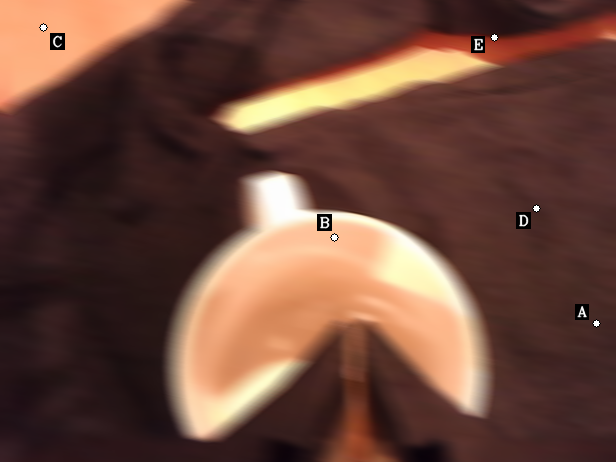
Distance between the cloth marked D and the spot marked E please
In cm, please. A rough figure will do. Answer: 11
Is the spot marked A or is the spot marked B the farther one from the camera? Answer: spot marked A
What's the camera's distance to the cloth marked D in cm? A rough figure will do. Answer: 25
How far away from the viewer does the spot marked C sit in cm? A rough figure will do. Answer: 27
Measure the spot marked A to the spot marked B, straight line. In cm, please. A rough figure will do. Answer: 14
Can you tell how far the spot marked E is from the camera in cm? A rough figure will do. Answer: 29
